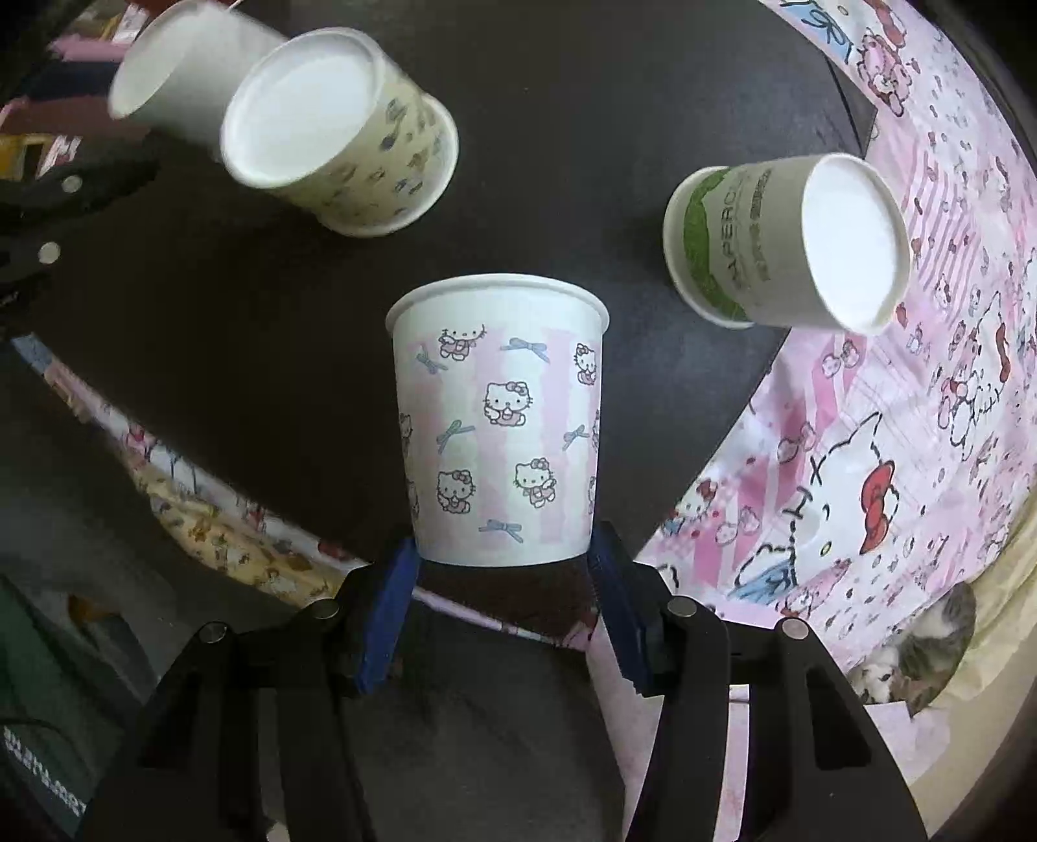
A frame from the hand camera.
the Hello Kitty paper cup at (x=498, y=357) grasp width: 2.1 inches.
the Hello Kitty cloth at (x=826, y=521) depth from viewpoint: 6.4 inches.
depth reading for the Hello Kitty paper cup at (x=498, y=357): 3.5 inches.
